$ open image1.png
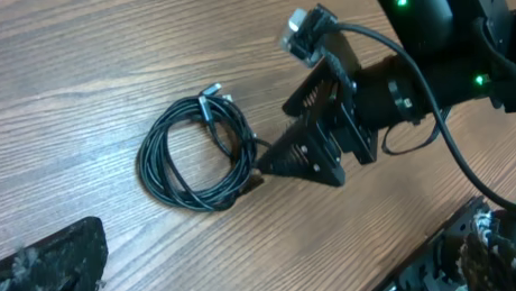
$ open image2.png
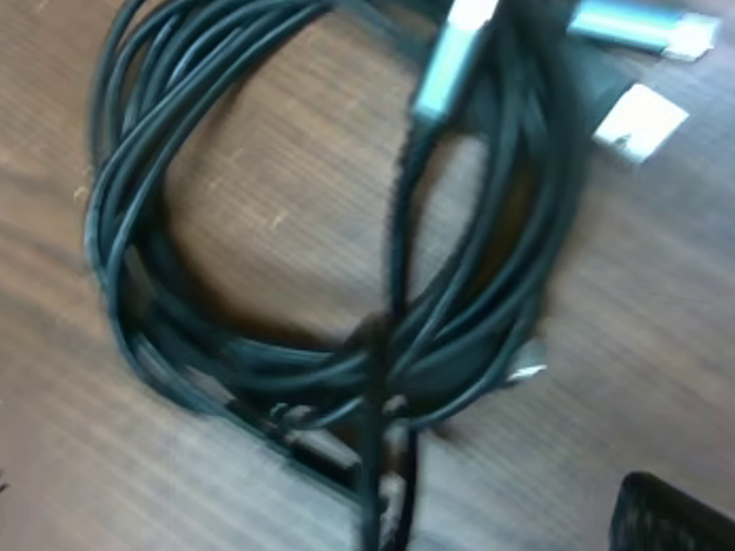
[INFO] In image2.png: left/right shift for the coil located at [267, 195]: left 1 cm
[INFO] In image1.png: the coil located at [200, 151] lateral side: left
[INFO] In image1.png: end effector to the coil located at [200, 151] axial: 29 cm
